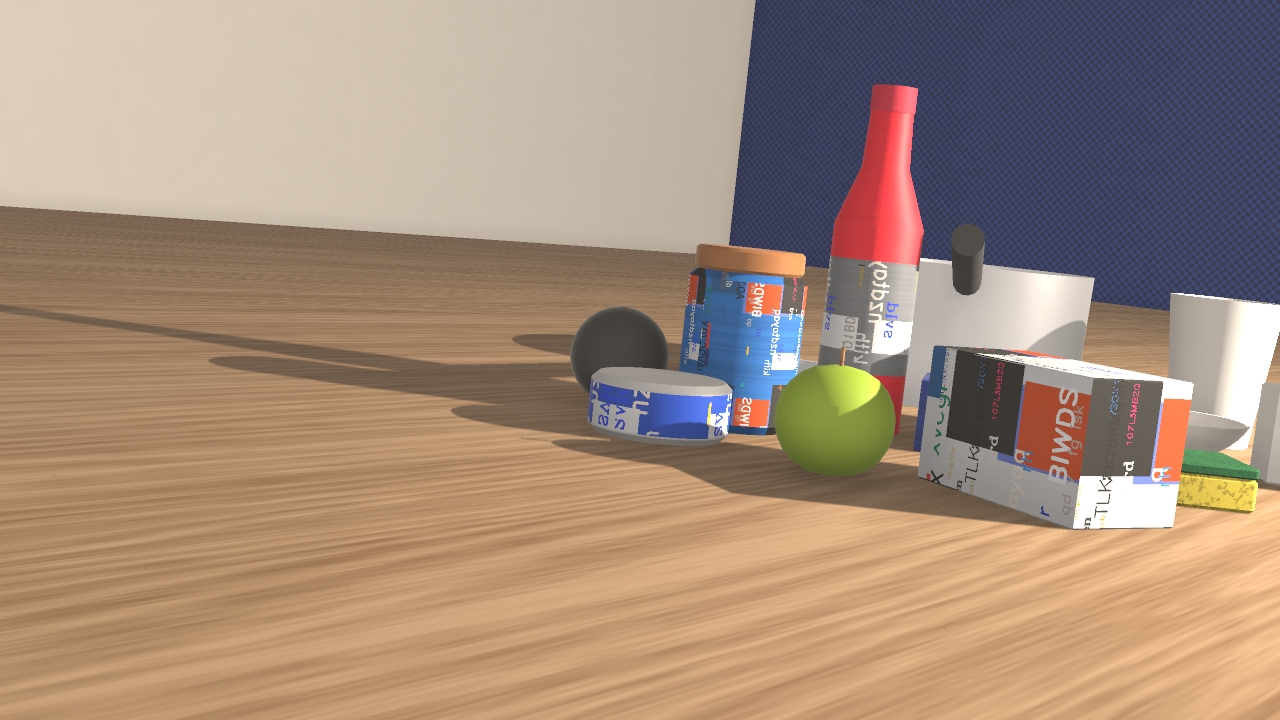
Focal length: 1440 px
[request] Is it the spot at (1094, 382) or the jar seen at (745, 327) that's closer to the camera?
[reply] The spot at (1094, 382)
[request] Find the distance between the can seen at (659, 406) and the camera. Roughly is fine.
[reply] 0.82 m
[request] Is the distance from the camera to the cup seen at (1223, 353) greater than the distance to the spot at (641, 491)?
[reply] Yes
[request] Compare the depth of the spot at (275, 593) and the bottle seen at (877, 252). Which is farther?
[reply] The bottle seen at (877, 252)
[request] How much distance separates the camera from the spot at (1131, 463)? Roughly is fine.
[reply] 0.71 m
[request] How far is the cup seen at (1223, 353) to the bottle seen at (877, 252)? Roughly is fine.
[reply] 0.31 m
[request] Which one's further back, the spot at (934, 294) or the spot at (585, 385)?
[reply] The spot at (934, 294)
